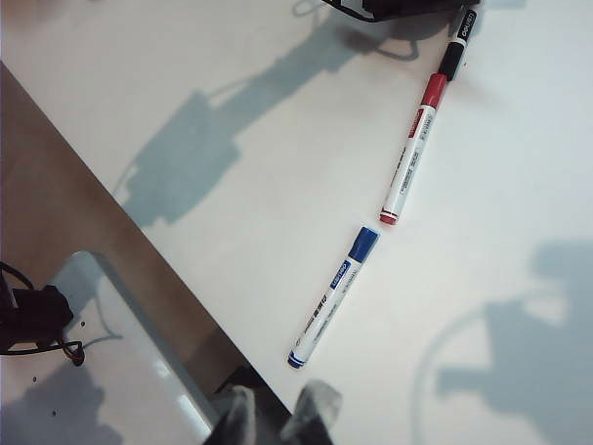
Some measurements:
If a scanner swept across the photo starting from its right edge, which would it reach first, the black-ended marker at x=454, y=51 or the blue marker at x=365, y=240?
the black-ended marker
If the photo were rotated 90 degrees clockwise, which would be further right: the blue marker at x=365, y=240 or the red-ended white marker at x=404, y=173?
the red-ended white marker
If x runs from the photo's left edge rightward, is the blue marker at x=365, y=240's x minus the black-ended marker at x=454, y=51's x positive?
no
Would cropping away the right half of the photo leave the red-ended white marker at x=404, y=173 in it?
no
